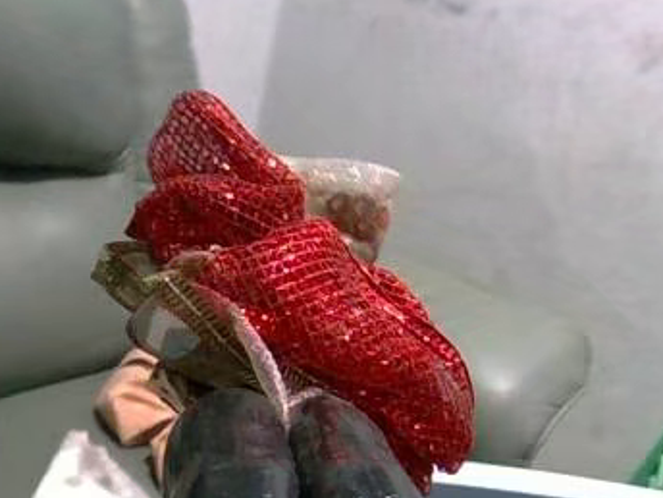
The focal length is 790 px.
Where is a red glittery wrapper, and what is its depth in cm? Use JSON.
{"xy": [340, 323], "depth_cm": 10.6}
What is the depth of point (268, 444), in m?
0.085
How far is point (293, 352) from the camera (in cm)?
10.5
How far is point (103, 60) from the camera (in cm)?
93.2
